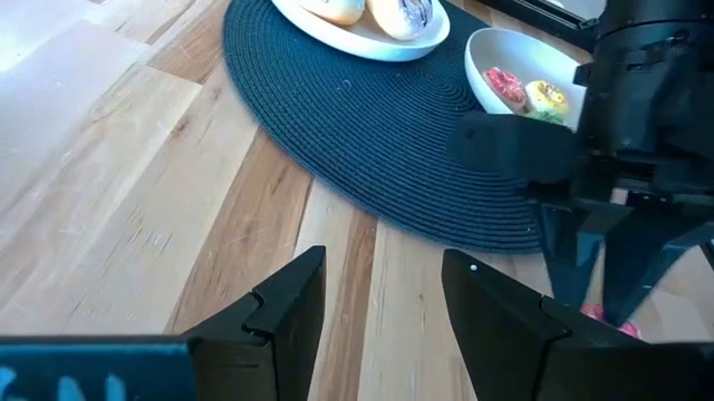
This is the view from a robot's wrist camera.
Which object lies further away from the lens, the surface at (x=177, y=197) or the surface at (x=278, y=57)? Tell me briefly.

the surface at (x=278, y=57)

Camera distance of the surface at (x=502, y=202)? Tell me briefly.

Close to 272 millimetres.

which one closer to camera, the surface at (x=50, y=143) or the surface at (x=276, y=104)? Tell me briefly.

I'd say the surface at (x=50, y=143).

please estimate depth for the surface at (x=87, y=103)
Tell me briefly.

About 203 millimetres from the camera.

